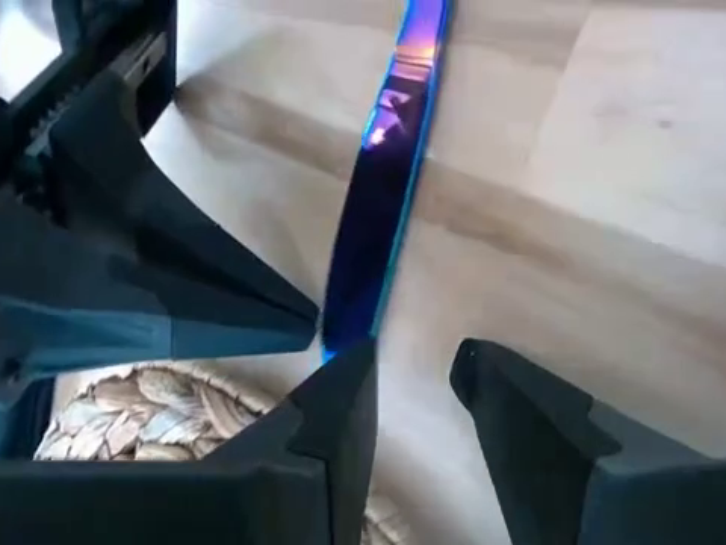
1. The spot at pixel (360, 471) vs the spot at pixel (416, 191), which is nearer the lens?
[1] the spot at pixel (416, 191)
[2] the spot at pixel (360, 471)
2
2. I need to know which of the spot at pixel (688, 115) and the spot at pixel (183, 85) is farther from the camera.
[1] the spot at pixel (688, 115)
[2] the spot at pixel (183, 85)
2
3. Next, the distance between the spot at pixel (183, 85) and the spot at pixel (637, 273).
[1] 99.6 centimeters
[2] 30.1 centimeters
[3] 54.8 centimeters
[4] 16.5 centimeters
4
4. How much more distant than the spot at pixel (637, 273) is the spot at pixel (118, 239)?
[1] 15.4 centimeters
[2] 3.3 centimeters
[3] 9.2 centimeters
[4] 5.5 centimeters
2
5. Estimate how far the spot at pixel (360, 471) lies from the spot at pixel (586, 341) in the physical scene.
[1] 4.8 centimeters
[2] 9.9 centimeters
1
6. Less than 21 centimeters from the camera: is that where the spot at pixel (586, 341) is?
[1] No
[2] Yes
2
